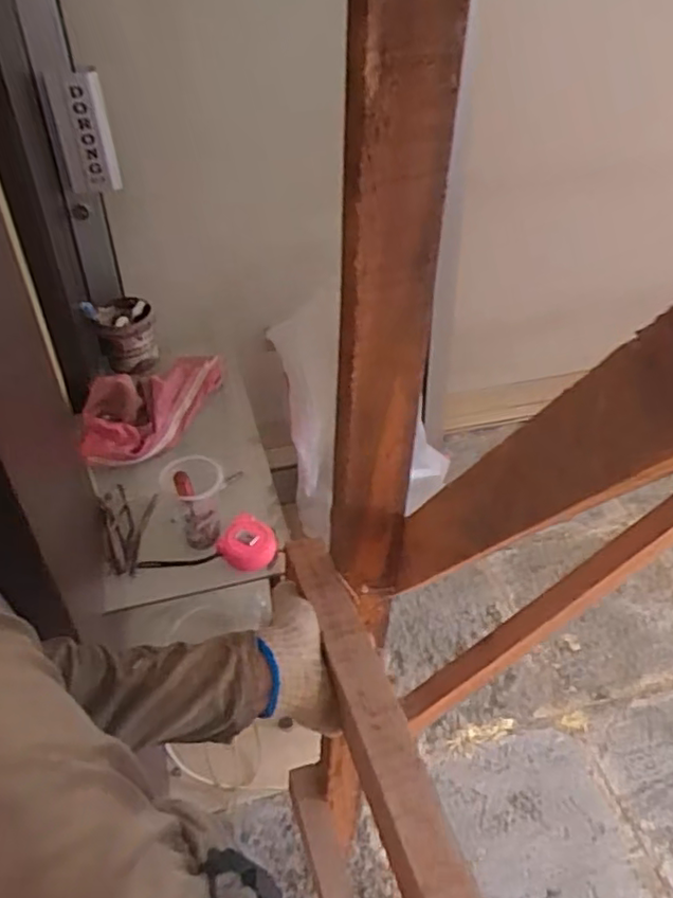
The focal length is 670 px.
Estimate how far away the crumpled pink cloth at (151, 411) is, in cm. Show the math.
Edges: (82, 414), (223, 380)
True size ≈ 28.6 cm
Size in pixels = sqrt((223 - 82)^2 + (414 - 380)^2) = 145 px
Depth = focal length * true size / size in pixels = 670 * 28.6 / 145 = 132.2 cm
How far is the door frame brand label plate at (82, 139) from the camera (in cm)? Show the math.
Edges: (69, 71), (100, 193)
True size ≈ 24.3 cm
Size in pixels = sqrt((100 - 69)^2 + (193 - 71)^2) = 126 px
Depth = focal length * true size / size in pixels = 670 * 24.3 / 126 = 129.2 cm
